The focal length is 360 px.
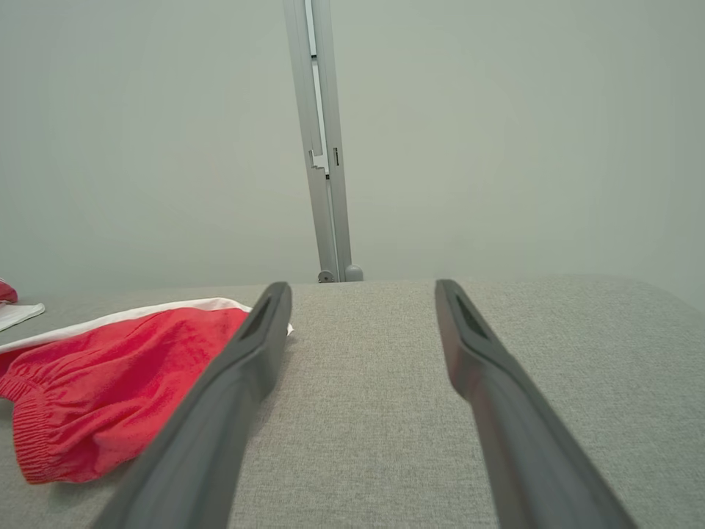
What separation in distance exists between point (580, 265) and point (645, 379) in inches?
22.37

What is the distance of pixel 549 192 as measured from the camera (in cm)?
72.6

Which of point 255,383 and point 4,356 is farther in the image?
point 4,356

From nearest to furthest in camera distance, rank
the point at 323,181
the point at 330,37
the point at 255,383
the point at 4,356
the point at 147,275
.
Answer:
the point at 255,383 → the point at 4,356 → the point at 330,37 → the point at 323,181 → the point at 147,275

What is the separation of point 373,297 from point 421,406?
0.18 metres

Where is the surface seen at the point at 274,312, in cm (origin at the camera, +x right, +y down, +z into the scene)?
(-2.1, 1.3, 9.6)

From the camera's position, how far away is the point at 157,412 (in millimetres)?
237

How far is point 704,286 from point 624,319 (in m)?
0.65

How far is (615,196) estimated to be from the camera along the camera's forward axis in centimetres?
71.8

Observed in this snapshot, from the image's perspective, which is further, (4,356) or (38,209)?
(38,209)

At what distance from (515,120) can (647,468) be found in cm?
61.9

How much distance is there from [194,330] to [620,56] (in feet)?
2.63

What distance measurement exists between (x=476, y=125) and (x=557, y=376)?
534 mm

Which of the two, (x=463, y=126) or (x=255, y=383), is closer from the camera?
(x=255, y=383)

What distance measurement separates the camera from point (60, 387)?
238 mm

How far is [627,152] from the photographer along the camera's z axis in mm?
682

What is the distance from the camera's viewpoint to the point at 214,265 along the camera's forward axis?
841 millimetres

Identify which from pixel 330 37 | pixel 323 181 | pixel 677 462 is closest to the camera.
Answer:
pixel 677 462

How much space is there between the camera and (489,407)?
71 mm

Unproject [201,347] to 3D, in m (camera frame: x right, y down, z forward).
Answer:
(-0.115, 0.064, 0.276)

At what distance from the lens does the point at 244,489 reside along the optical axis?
8.89 inches

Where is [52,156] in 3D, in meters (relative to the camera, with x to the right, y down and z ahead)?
(-0.642, -0.231, 0.754)

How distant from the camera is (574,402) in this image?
0.880 feet
